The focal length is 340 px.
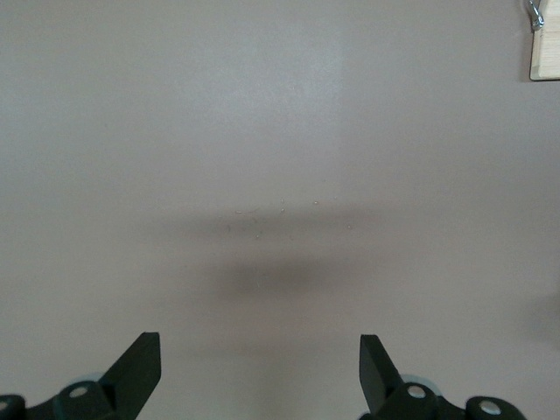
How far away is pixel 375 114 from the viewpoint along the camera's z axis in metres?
0.45

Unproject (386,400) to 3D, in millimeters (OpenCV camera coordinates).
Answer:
(35, 62, 112)

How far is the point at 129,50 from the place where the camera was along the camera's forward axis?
1.409 feet

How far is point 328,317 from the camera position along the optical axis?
1.691 ft

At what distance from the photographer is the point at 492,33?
429 millimetres

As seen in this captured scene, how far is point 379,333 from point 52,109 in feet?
1.84

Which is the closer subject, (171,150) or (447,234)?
(171,150)

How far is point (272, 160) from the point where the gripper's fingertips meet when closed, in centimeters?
32.7

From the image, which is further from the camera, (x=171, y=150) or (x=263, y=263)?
(x=263, y=263)

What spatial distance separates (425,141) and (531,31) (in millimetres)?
183

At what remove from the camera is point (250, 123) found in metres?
0.45

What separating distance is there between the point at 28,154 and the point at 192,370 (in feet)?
1.29

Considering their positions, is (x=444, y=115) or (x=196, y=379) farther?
(x=196, y=379)

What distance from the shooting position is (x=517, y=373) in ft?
1.77

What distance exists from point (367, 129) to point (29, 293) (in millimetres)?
547

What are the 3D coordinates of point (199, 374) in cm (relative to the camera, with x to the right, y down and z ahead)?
(-13.1, 25.5, 53.5)

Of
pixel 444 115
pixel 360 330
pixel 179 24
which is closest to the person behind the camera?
pixel 179 24

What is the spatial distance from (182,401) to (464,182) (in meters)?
0.55

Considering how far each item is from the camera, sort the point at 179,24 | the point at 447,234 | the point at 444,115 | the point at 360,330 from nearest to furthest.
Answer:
the point at 179,24
the point at 444,115
the point at 447,234
the point at 360,330

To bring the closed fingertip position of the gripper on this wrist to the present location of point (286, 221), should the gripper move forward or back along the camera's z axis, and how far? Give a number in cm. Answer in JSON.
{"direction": "forward", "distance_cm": 31.8}

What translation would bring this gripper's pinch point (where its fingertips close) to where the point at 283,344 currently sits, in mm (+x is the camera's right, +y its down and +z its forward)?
(11, 140, 361)

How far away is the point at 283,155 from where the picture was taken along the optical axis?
461 mm

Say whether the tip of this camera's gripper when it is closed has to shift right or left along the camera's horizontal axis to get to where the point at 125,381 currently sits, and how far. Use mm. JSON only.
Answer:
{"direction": "left", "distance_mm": 45}

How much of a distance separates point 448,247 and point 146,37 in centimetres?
50.1

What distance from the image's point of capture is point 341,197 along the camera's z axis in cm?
47.5

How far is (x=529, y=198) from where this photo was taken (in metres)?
0.48

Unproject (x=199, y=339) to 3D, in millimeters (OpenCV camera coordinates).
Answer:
(-128, 193, 522)
